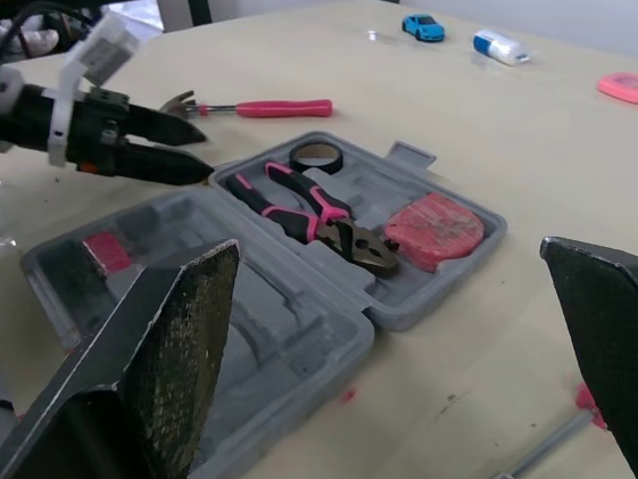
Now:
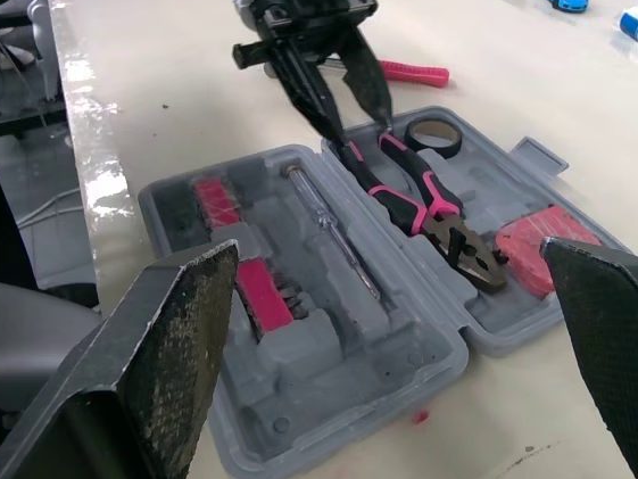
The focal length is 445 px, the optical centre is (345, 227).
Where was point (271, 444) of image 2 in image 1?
[195, 460]
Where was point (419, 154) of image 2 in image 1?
[304, 174]
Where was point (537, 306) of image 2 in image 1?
[431, 278]
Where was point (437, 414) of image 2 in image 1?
[360, 390]
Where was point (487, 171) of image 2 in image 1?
[371, 177]
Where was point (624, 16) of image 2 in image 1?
[476, 38]
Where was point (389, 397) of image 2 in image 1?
[304, 385]
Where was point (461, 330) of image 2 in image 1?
[364, 311]
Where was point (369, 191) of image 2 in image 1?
[261, 213]
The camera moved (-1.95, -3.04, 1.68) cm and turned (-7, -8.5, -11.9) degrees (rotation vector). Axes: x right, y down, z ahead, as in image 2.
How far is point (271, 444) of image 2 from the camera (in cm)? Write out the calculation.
Match in image 1: (195, 460)
Lens distortion: small
Without the rotation = (195, 460) rotated by (7, 8.5, 11.9) degrees = (236, 361)
Disparity in y = 361 - 444 = -83 px
Pixels from centre = 361 - 227 = 134 px
Depth = (focal length · move down - pixels from centre · move ahead) / disparity = (445 · (-3.04) - 134 · 1.68) / (-83) = (-1352.8 - 225.12) / (-83) = -1577.92 / (-83) = 19.0 cm
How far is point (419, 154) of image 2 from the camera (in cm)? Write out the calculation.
Match in image 1: (304, 174)
Lens distortion: small
Without the rotation = (304, 174) rotated by (7, 8.5, 11.9) degrees = (387, 117)
Disparity in y = 117 - 154 = -37 px
Pixels from centre = 117 - 227 = -110 px
Depth = (focal length · move down - pixels from centre · move ahead) / disparity = (445 · (-3.04) - (-110) · 1.68) / (-37) = (-1352.8 - (-184.8)) / (-37) = -1168 / (-37) = 31.6 cm
